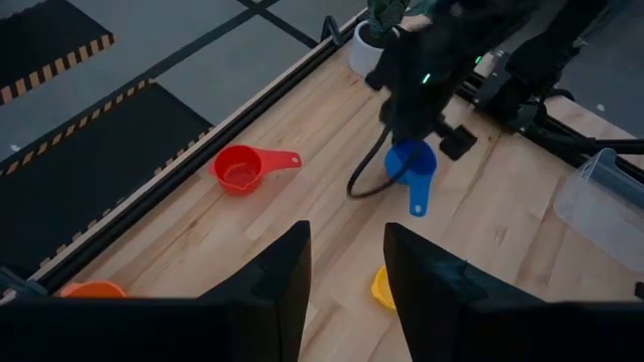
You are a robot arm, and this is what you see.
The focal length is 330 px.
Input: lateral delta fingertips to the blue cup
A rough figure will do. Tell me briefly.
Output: For the blue cup: 13 cm right.
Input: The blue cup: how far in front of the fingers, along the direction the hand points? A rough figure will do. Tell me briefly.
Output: Estimated 37 cm.
